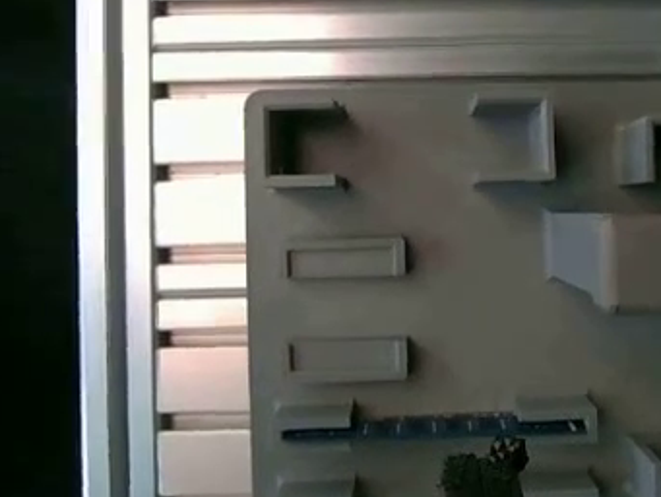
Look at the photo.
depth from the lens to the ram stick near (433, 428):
14.0 in
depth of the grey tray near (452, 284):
14.3 in
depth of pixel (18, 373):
49.1 in
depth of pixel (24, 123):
48.3 in
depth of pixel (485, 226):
14.2 in
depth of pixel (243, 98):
14.8 in
